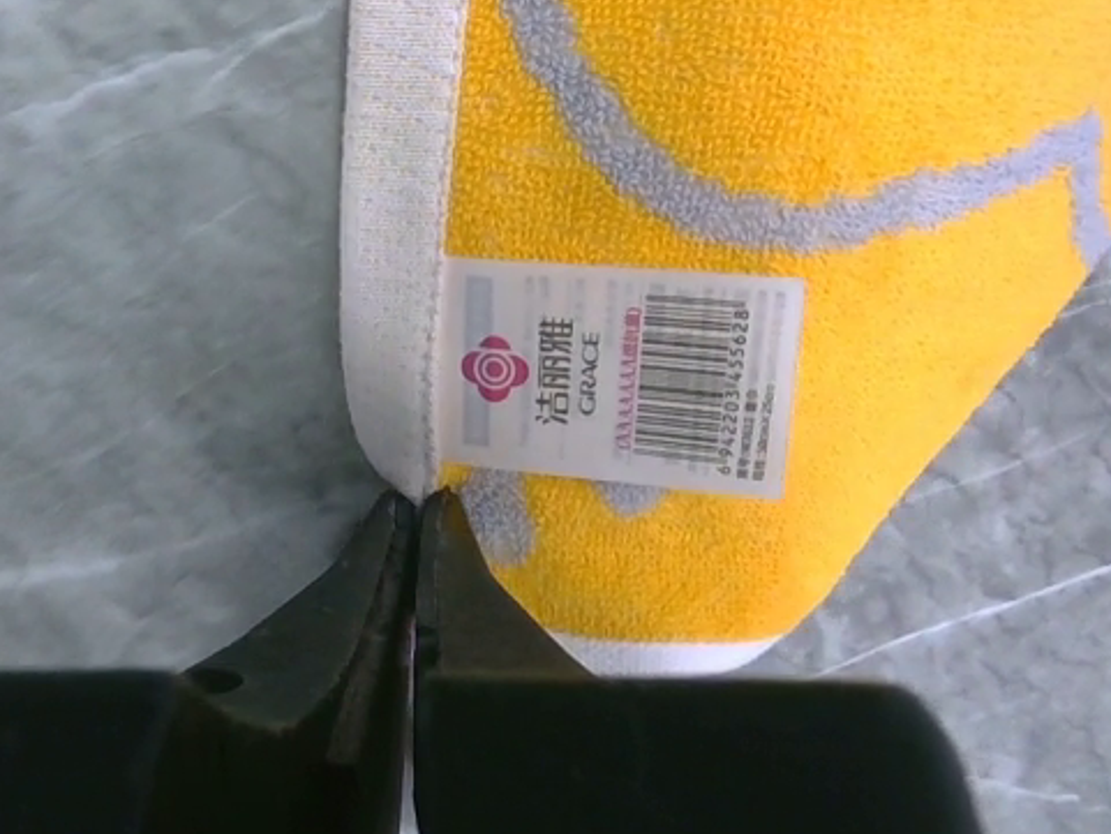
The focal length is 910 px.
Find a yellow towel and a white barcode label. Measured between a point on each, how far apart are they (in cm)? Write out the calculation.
Yellow towel: at (862, 77), depth ≈ 12.6 cm
White barcode label: at (590, 373), depth ≈ 14.3 cm
Gap in the image plane ≈ 5.4 cm
Depth gap = 14.3 - 12.6 = 1.7 cm
Total distance = √(gap in the image plane² + depth gap²) = √(5.4² + 1.7²) = 5.7 cm
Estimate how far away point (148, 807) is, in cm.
3.1
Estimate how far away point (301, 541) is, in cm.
15.5
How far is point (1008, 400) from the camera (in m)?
0.195
